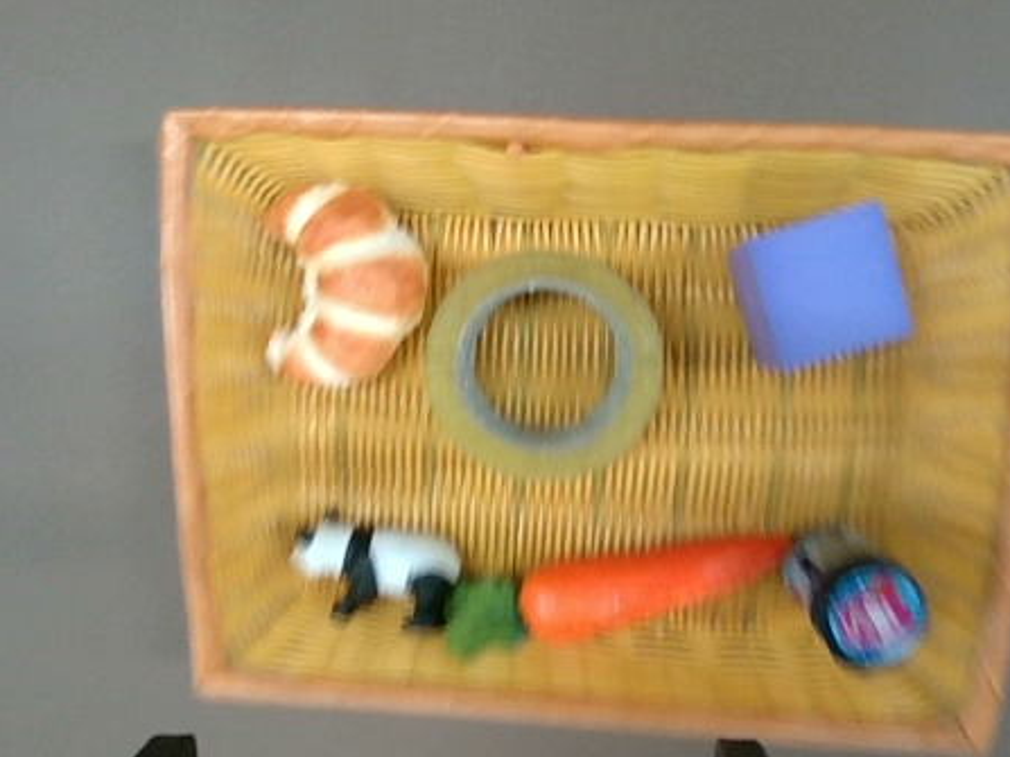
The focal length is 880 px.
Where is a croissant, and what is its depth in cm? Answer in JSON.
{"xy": [364, 270], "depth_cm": 41.3}
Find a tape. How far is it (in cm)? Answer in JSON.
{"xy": [520, 450], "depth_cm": 43.6}
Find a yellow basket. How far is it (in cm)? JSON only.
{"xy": [907, 439], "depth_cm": 44.7}
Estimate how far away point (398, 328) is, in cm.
42.6
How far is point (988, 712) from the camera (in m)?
0.41
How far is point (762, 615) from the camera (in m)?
0.47
